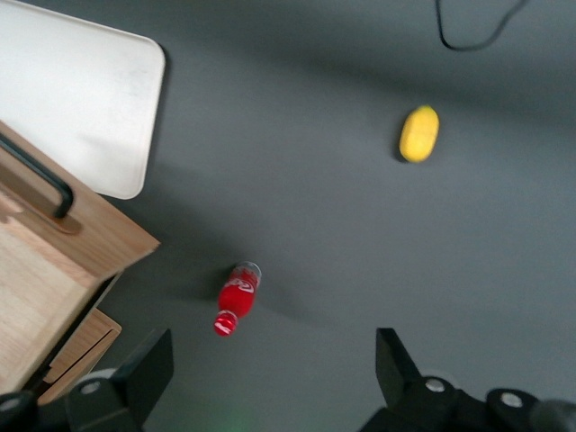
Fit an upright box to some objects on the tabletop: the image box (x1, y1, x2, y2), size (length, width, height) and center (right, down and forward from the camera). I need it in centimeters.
red soda bottle: [214, 261, 261, 337]; [4.9, 4.2, 18.8]; [-7.5, 11.7, 54.5] cm

